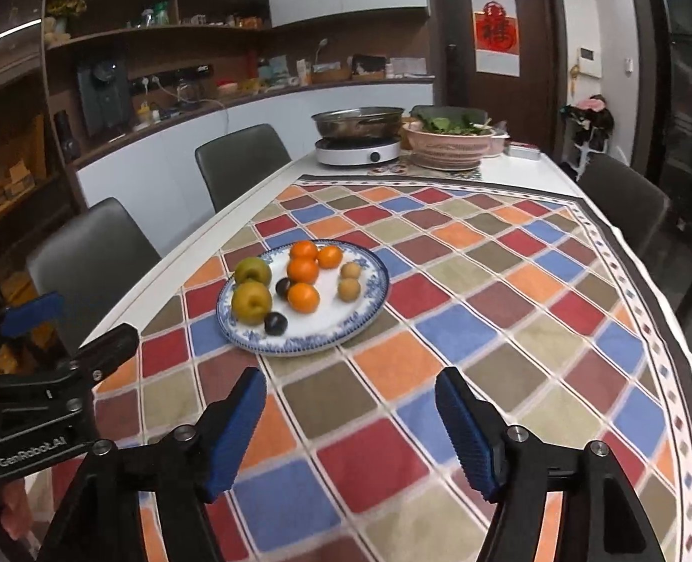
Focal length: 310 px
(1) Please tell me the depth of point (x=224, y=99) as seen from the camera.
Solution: 129.6 cm
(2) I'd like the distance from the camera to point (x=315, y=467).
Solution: 20.9 cm
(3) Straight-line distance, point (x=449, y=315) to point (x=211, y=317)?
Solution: 28.9 cm
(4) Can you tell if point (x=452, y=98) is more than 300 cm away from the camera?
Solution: no
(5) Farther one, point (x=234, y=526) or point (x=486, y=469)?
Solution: point (x=234, y=526)
